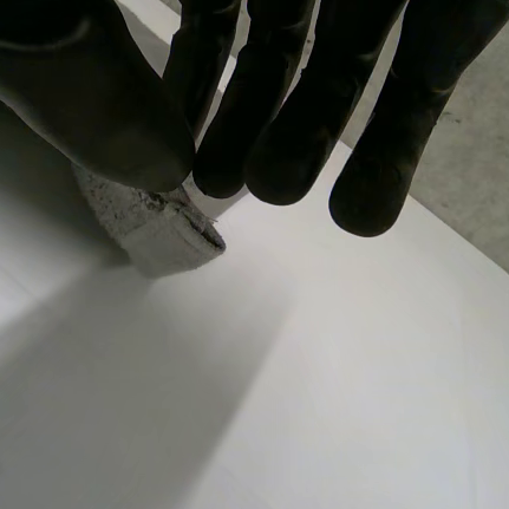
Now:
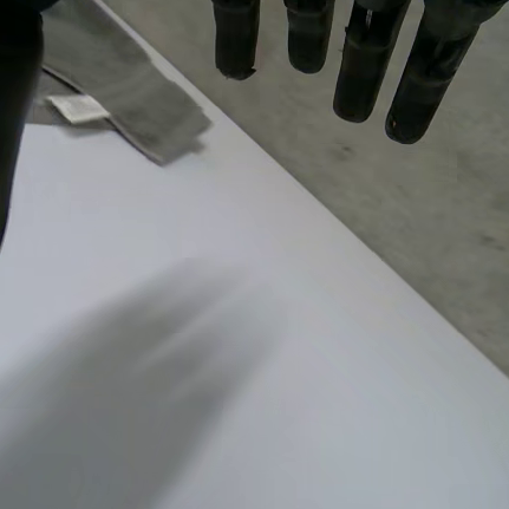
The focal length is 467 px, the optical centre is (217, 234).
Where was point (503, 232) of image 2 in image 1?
[458, 104]
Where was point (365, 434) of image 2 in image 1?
[348, 261]
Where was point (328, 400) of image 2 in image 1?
[313, 235]
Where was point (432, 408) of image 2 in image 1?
[405, 253]
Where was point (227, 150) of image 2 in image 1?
hidden
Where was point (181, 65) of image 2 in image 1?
out of view
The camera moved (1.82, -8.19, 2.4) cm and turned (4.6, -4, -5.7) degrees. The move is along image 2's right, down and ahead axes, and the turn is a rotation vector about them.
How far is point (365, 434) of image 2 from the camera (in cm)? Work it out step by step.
In image 1: (348, 261)
Lens distortion: small
Corrected for the turn = (348, 261) rotated by (-4.6, 4, 5.7) degrees = (380, 315)
Disparity in y = 315 − 434 = -119 px
Pixels from centre = 315 − 234 = 81 px
Depth = (focal length × move down − pixels from centre × move ahead) ÷ disparity = (467 × (-8.19) − 81 × 2.4) ÷ (-119) = (-3824.73 − 194.4) ÷ (-119) = -4019.13 ÷ (-119) = 33.8 cm
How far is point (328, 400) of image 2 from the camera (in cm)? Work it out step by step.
In image 1: (313, 235)
Lens distortion: small
Corrected for the turn = (313, 235) rotated by (-4.6, 4, 5.7) degrees = (346, 284)
Disparity in y = 284 − 400 = -116 px
Pixels from centre = 284 − 234 = 50 px
Depth = (focal length × move down − pixels from centre × move ahead) ÷ disparity = (467 × (-8.19) − 50 × 2.4) ÷ (-116) = (-3824.73 − 120) ÷ (-116) = -3944.73 ÷ (-116) = 34.0 cm
